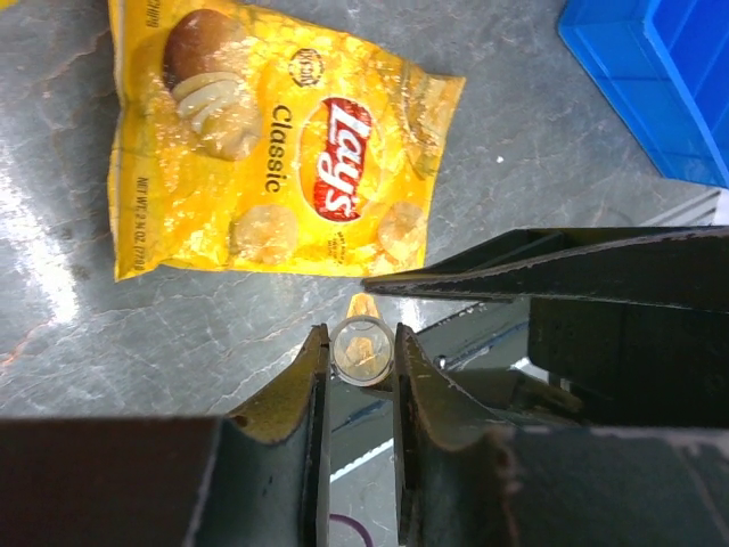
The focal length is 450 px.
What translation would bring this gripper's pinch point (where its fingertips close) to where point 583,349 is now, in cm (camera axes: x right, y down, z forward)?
(8.4, 0.9, 2.3)

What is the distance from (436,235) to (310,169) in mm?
157

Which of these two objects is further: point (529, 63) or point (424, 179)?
point (529, 63)

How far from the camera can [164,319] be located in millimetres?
305

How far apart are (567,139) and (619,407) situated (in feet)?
1.264

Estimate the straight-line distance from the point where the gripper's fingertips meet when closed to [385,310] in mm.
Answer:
266

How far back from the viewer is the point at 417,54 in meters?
0.337

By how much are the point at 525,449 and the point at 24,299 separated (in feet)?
1.013

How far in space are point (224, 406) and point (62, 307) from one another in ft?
0.468

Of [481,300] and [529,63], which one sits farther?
[529,63]

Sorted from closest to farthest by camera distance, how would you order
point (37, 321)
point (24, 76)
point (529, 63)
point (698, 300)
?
point (698, 300), point (24, 76), point (37, 321), point (529, 63)

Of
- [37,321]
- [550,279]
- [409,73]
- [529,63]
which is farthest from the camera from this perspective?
[529,63]

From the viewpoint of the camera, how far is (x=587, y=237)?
0.162 meters

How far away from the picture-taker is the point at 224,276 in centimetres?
31.8

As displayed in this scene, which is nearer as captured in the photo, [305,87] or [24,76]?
[24,76]

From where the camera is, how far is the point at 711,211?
0.739m

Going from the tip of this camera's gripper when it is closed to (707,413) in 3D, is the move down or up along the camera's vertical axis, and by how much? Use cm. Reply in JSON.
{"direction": "down", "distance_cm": 2.0}

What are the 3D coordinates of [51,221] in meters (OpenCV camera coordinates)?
(-0.181, -0.030, 0.250)

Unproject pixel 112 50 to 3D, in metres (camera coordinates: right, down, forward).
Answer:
(-0.139, -0.120, 0.237)

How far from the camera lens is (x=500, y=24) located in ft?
1.212

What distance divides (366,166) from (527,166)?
202mm

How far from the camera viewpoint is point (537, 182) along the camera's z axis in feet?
1.536

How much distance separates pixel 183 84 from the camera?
0.239m

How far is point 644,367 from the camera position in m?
0.147

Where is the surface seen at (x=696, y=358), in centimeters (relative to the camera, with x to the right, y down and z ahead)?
(9.6, 2.5, 13.0)

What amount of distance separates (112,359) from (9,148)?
0.140 m

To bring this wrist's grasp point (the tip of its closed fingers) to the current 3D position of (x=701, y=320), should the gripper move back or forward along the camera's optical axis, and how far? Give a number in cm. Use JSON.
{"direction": "back", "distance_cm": 2.1}
